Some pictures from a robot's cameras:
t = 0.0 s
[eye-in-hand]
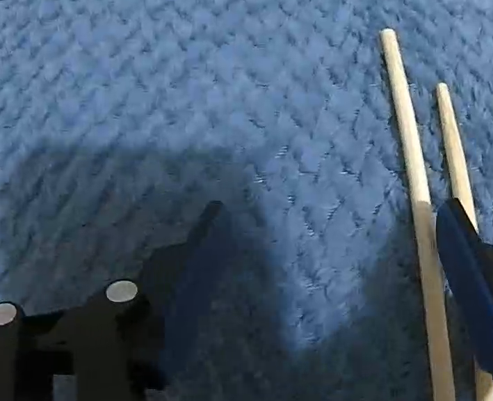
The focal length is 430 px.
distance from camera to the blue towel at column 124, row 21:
179 millimetres.
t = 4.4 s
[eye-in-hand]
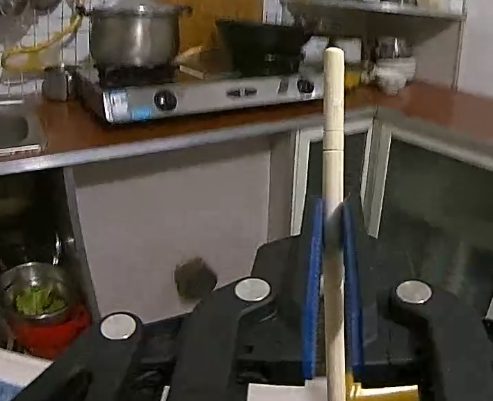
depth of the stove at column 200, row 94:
999 millimetres.
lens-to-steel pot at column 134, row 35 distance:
964 millimetres.
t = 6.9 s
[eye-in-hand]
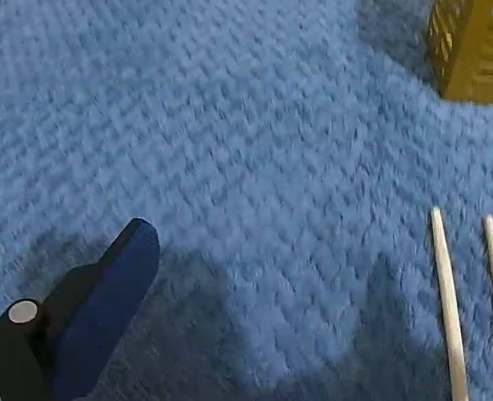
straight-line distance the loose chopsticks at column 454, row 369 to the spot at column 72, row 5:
372 millimetres.
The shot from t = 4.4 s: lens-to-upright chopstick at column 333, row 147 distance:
133 millimetres.
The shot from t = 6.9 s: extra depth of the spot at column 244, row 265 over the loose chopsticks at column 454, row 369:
40 millimetres.
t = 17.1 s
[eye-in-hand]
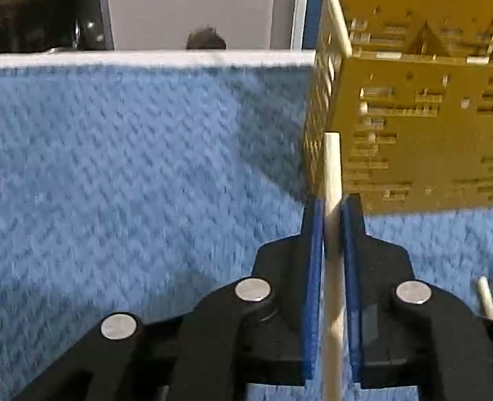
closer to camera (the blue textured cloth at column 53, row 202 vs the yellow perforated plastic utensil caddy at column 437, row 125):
The yellow perforated plastic utensil caddy.
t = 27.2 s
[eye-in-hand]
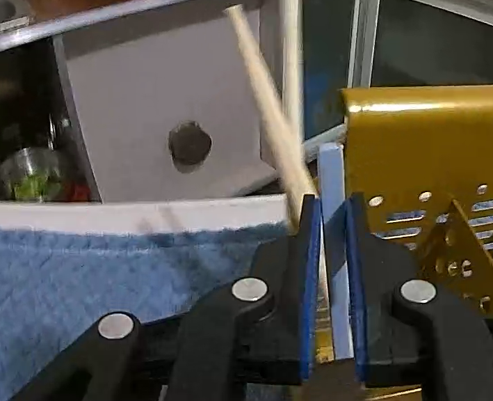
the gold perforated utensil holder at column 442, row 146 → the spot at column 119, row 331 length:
136 millimetres.
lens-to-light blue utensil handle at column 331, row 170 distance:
125 millimetres.
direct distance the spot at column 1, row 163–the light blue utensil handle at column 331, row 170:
1148 millimetres.
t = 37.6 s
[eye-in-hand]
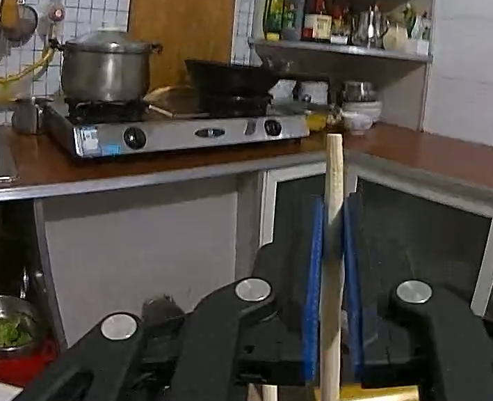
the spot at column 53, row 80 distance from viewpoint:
1249 millimetres.
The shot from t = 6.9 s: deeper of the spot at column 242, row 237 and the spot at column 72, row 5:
The spot at column 72, row 5.
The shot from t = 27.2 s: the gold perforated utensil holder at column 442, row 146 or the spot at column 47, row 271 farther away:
The spot at column 47, row 271.
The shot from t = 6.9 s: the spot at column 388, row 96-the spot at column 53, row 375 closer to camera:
The spot at column 53, row 375.
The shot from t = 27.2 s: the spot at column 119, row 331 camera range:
76 millimetres.
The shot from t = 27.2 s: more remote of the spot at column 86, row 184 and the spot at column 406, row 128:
The spot at column 86, row 184.
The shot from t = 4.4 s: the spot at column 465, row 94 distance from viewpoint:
1478 millimetres.
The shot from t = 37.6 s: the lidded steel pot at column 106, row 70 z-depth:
982 millimetres.
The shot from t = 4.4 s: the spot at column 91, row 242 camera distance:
956 millimetres.
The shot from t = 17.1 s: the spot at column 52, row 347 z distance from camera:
227 millimetres.
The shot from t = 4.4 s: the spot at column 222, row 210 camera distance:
1159 millimetres.
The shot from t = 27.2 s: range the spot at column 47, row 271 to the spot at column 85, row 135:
723 millimetres.
